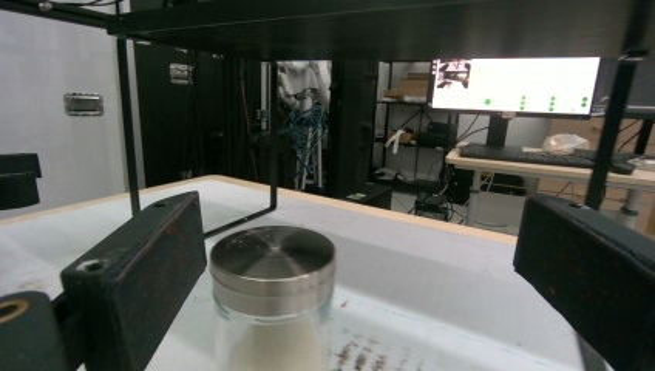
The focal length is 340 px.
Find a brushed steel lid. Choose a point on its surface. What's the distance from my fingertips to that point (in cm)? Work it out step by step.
Where the fingertips would meet: at (354, 204), depth ~ 11.2 cm
Brushed steel lid: at (271, 268), depth ~ 11.5 cm
Forward = object depth - fingertip depth = 11.5 - 11.2 = 0.3 cm
Right of the fingertips ~ -2.8 cm
Down from the fingertips ~ 2.2 cm
Straight-line distance = sqrt(forward**2 + right**2 + down**2) = sqrt(0.3**2 + (-2.8)**2 + 2.2**2) = 3.6 cm
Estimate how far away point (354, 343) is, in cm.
22.5
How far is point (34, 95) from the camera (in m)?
1.41
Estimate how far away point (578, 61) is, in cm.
120.8
